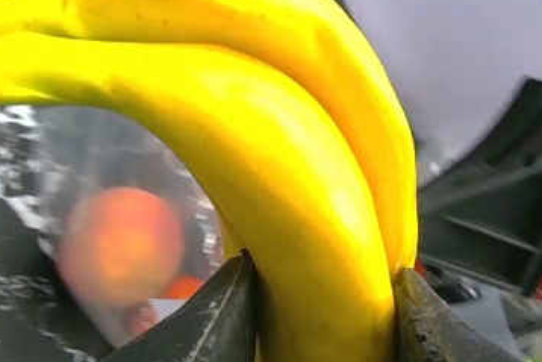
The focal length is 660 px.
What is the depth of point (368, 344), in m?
0.121
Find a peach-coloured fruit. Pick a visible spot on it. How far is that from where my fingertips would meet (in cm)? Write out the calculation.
Where the fingertips would meet: pixel (321, 263), depth ~ 14.9 cm
Peach-coloured fruit: pixel (121, 249), depth ~ 40.0 cm
Forward = object depth - fingertip depth = 40.0 - 14.9 = 25.1 cm
Right of the fingertips ~ -12.5 cm
Down from the fingertips ~ 2.3 cm
Total distance = sqrt(forward**2 + right**2 + down**2) = sqrt(25.1**2 + (-12.5)**2 + 2.3**2) = 28.1 cm
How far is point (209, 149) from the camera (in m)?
0.109
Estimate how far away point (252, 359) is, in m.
0.132
